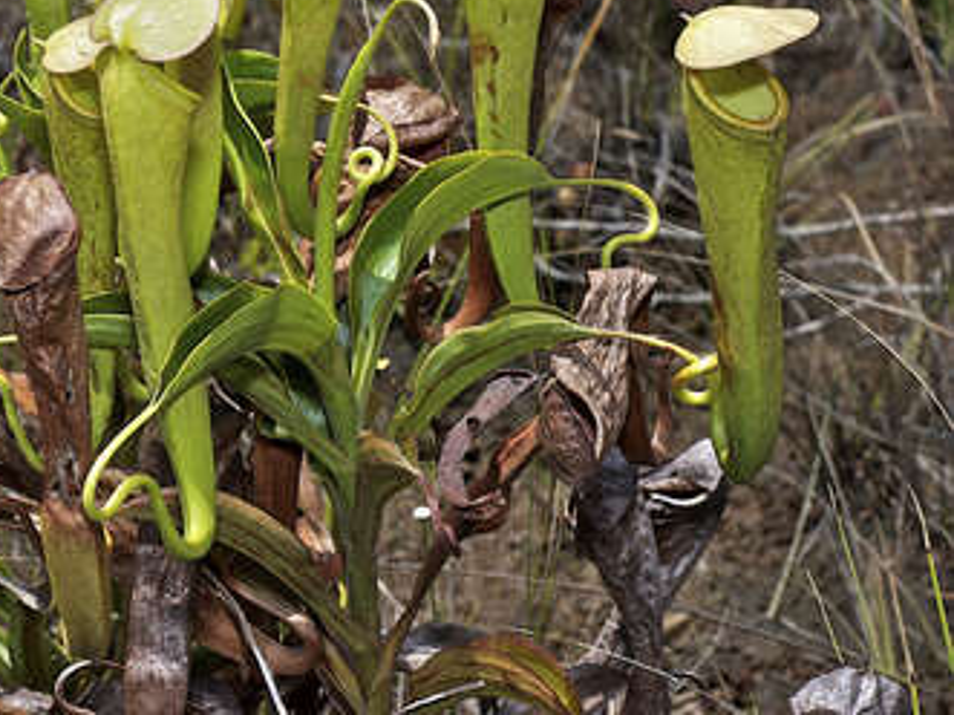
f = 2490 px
The distance from the camera to the dead leaf at column 44, row 312 is 81cm.
As far as I can tell, the green strap leaf at column 191, row 370 is 78cm from the camera.
The tendril at column 131, row 488 and point column 664, row 523 differ in depth, and the closer of them is the tendril at column 131, row 488.
Point column 747, row 307 appears at a camera distance of 83cm.
The direct distance between the green strap leaf at column 191, row 370 and the dead leaf at column 44, row 312 works out to 6cm.
The segment joining the tendril at column 131, row 488 and point column 747, row 307 has a length of 22cm.
